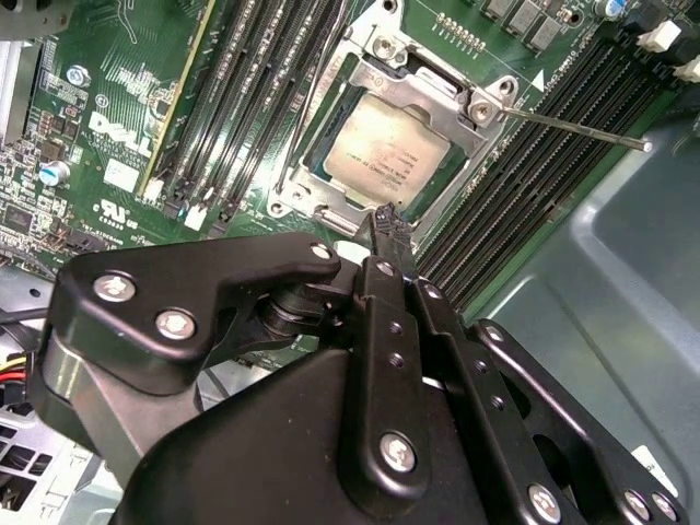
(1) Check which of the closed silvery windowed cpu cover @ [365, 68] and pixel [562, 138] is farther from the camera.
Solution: Pixel [562, 138]
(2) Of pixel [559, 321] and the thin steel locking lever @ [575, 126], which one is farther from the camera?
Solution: Pixel [559, 321]
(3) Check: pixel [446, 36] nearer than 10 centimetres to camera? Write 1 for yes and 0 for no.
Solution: 0
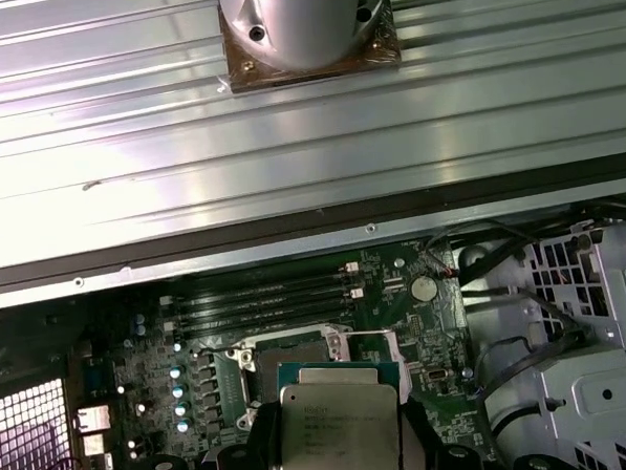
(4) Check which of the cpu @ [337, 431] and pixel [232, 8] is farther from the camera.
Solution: Pixel [232, 8]
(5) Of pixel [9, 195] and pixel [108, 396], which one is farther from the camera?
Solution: Pixel [9, 195]
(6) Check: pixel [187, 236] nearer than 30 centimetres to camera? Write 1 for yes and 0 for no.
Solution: 1
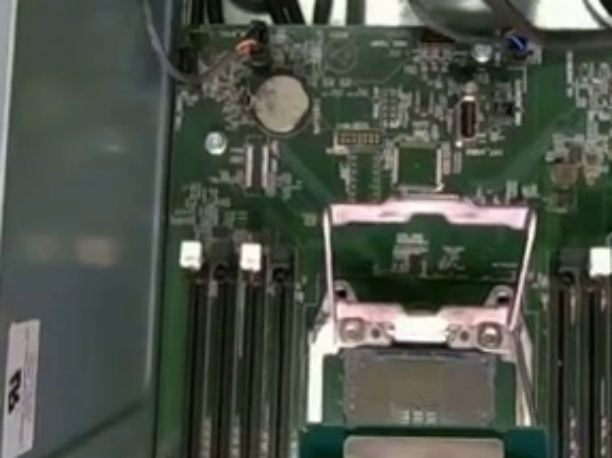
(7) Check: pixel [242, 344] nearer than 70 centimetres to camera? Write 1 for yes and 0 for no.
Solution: 1
